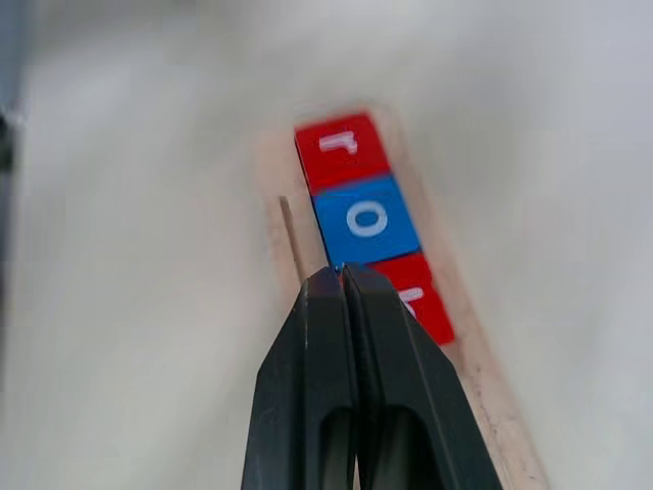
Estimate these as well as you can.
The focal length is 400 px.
What depth would a depth sensor at the camera report for the spot at (429, 354)?
Options: 67 millimetres | 112 millimetres
67 millimetres

How far back from the lens is the spot at (361, 393)?
Options: 17 millimetres | 61 millimetres | 9 millimetres | 32 millimetres
61 millimetres

The spot at (523, 420) closer than 200 millimetres to the lens?
Options: No | Yes
Yes

